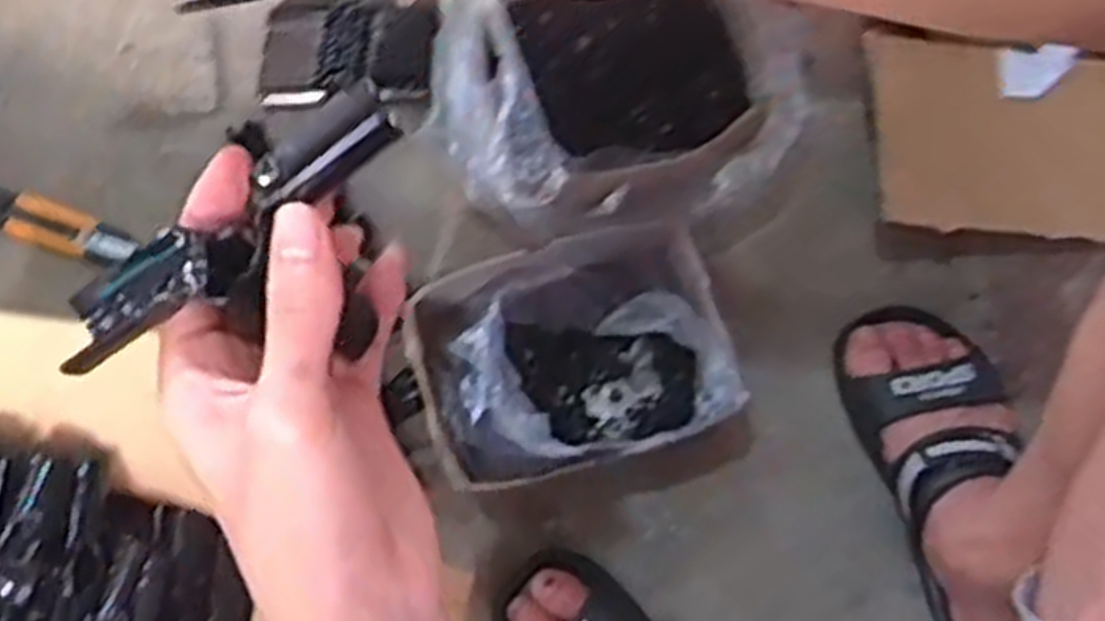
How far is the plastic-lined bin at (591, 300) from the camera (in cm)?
85.2
